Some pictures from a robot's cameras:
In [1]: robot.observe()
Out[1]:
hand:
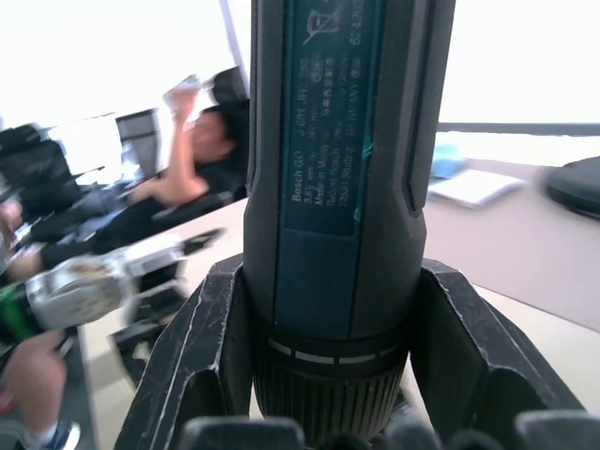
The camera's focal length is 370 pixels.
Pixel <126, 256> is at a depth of 35.7 cm.
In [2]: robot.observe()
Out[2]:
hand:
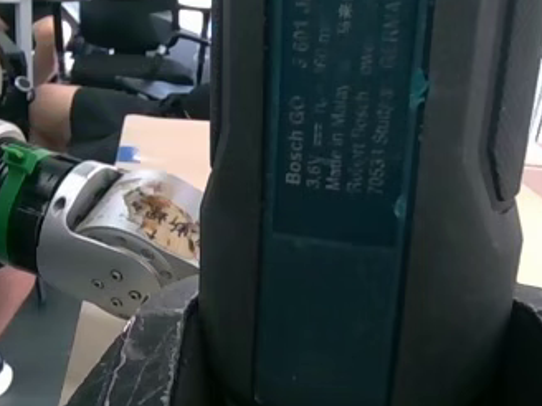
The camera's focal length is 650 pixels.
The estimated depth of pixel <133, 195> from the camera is 28.2 cm.
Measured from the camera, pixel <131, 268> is 27.2 cm away.
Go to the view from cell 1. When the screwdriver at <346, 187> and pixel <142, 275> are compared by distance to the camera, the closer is the screwdriver at <346, 187>.
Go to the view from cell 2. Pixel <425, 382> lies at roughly 6.9 cm from the camera.
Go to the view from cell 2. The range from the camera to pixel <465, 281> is 6.6 cm.
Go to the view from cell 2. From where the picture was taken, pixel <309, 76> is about 6.3 cm away.
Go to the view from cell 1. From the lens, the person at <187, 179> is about 109.1 cm away.
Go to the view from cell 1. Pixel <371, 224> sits 6.3 cm from the camera.
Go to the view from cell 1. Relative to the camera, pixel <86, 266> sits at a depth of 34.3 cm.
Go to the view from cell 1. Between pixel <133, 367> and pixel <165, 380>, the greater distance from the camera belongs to pixel <133, 367>.
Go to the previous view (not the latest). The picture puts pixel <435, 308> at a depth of 7.1 cm.
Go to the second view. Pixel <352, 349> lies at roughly 6.8 cm from the camera.
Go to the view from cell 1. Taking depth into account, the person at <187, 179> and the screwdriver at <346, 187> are 109.6 cm apart.
